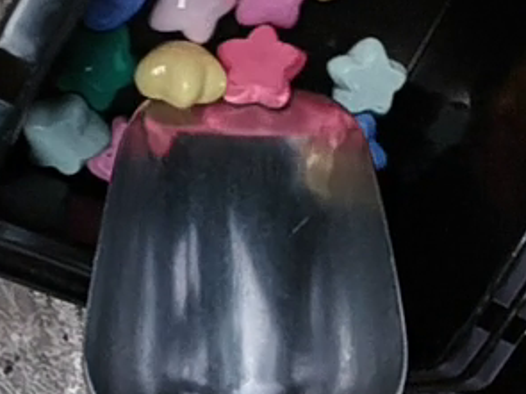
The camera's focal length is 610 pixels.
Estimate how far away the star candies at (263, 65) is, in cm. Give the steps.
True span ~ 2.2 cm
Opposite edges: (219, 61), (301, 70)
Apparent span = sqrt((301 - 219)**2 + (70 - 61)**2) = 82 px
Depth = focal length * true span / apparent span = 610 * 2.2 / 82 = 16.4 cm
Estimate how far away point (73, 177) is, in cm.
15.7
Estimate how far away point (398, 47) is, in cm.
18.2
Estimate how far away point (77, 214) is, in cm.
15.2
